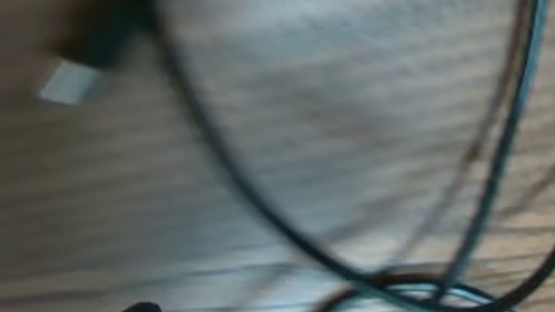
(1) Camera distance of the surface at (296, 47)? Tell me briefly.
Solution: Somewhere near 0.185 m.
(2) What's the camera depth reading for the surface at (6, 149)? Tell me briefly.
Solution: Roughly 0.188 m from the viewpoint.
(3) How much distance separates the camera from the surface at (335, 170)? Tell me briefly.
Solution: About 0.199 m from the camera.
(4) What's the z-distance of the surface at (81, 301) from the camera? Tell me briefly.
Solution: 0.205 m.
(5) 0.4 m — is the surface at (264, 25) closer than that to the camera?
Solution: yes
